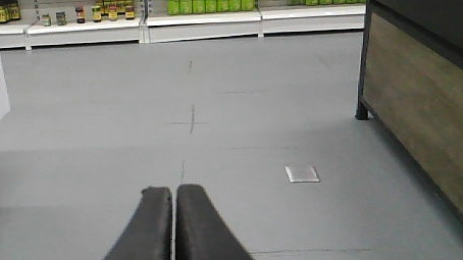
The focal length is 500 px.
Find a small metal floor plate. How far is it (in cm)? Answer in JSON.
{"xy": [298, 173], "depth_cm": 197.9}
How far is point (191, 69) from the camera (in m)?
3.30
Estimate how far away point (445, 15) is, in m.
1.36
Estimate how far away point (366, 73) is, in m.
2.26
